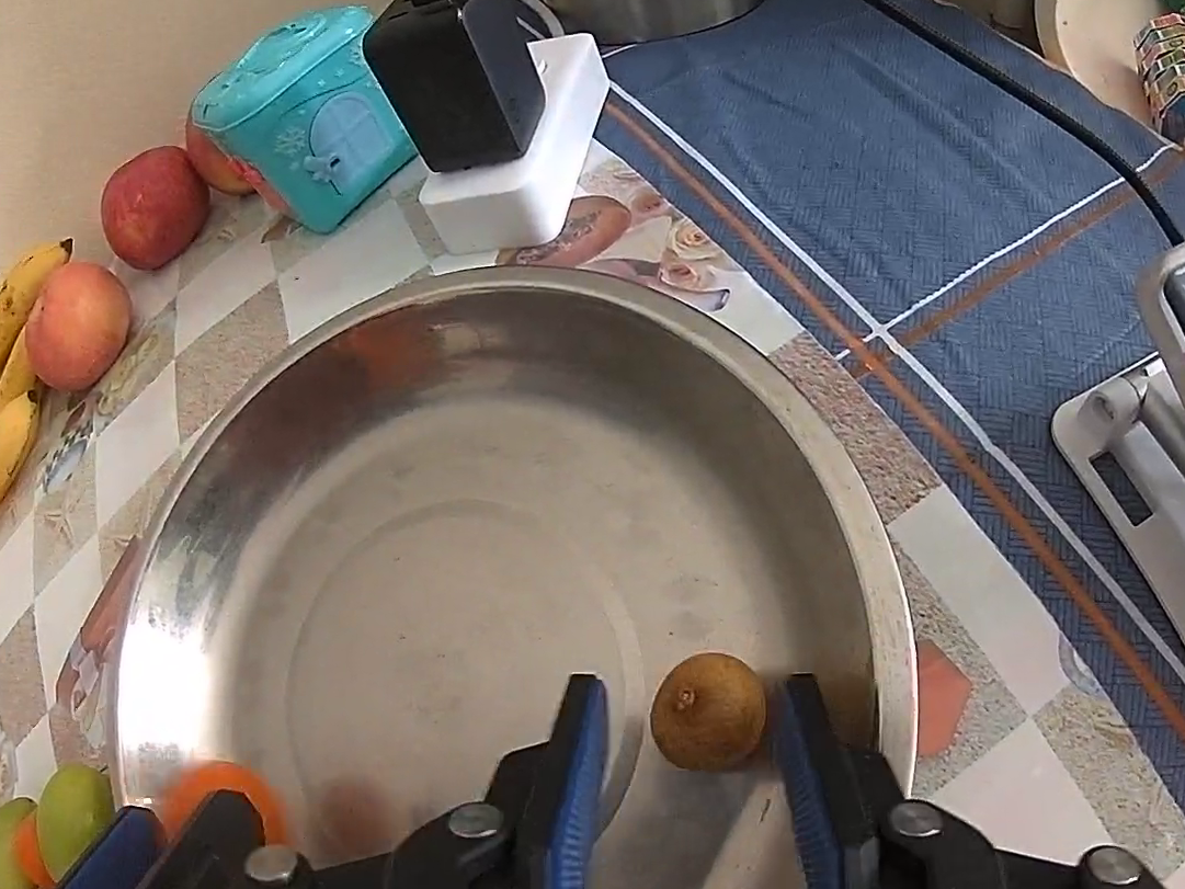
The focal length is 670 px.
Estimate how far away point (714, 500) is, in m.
0.172
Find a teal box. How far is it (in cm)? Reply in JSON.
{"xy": [296, 112], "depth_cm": 20.1}
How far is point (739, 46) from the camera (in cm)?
26.3
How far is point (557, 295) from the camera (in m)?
0.174
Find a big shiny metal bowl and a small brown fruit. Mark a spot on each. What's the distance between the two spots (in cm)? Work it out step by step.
Big shiny metal bowl: at (498, 483), depth ≈ 19.1 cm
Small brown fruit: at (710, 706), depth ≈ 13.6 cm
Offset across the image ≈ 7.8 cm
Depth offset = 19.1 − 13.6 = 5.5 cm
Total distance = √(offset across the image² + depth offset²) = √(7.8² + 5.5²) = 9.5 cm
